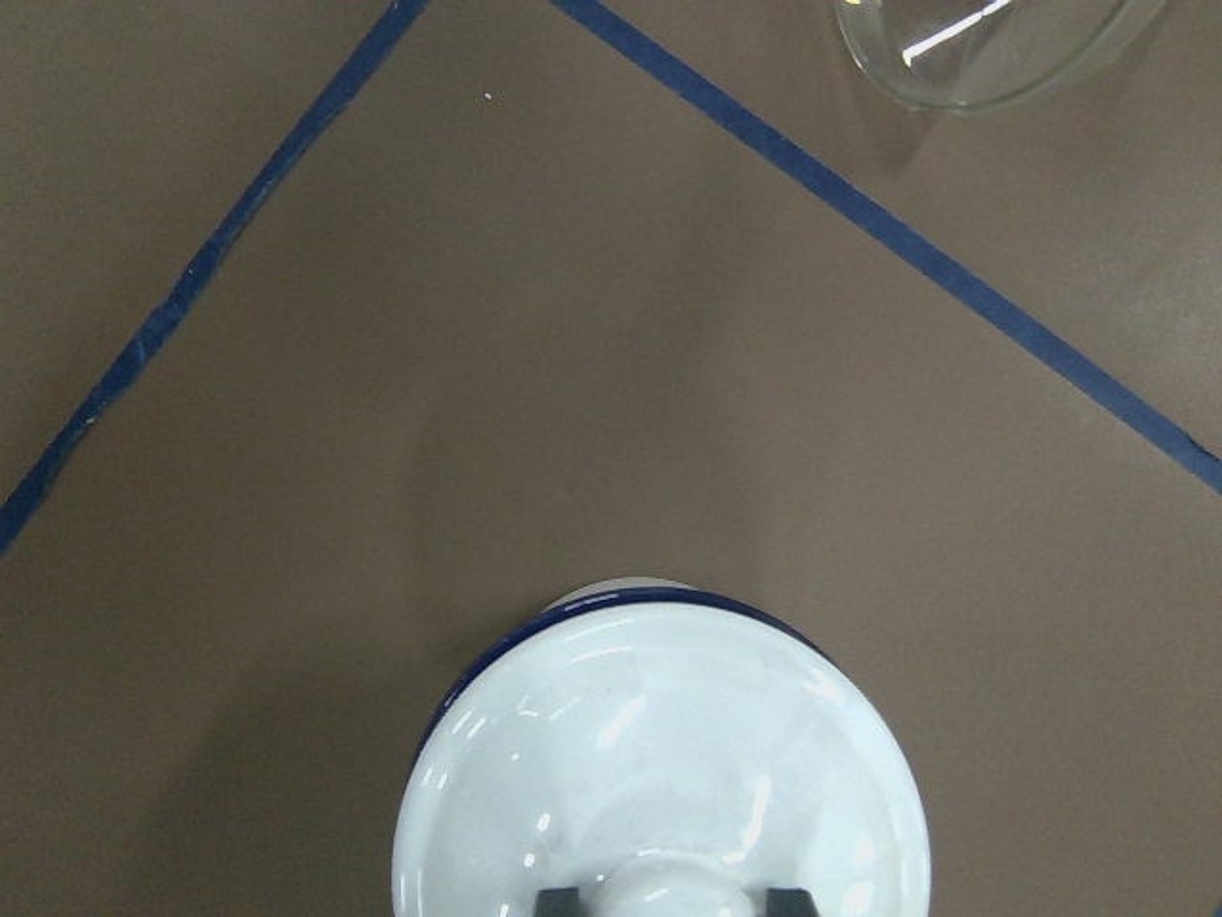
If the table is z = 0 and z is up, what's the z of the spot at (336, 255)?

Around 0.000 m

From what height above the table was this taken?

Around 0.291 m

